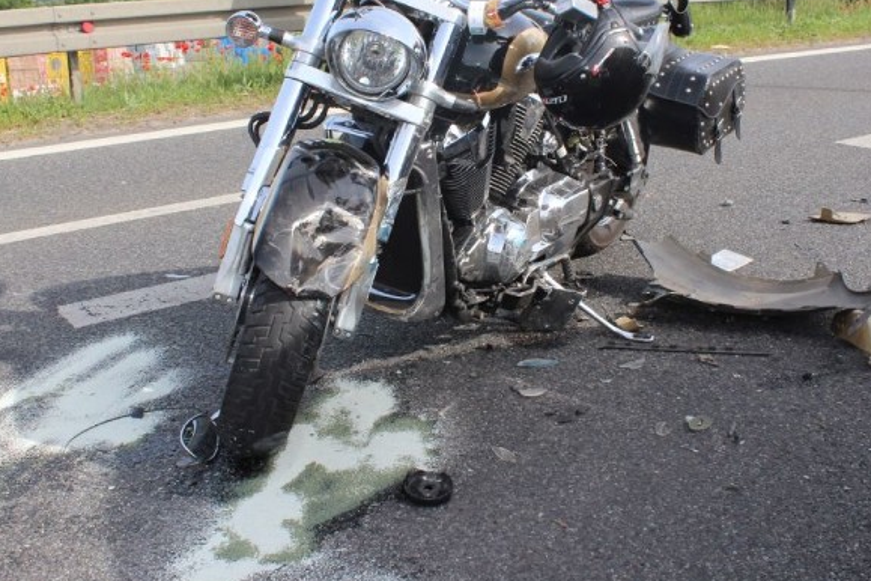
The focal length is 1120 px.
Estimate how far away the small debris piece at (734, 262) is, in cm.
457.4
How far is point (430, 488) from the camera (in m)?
2.774
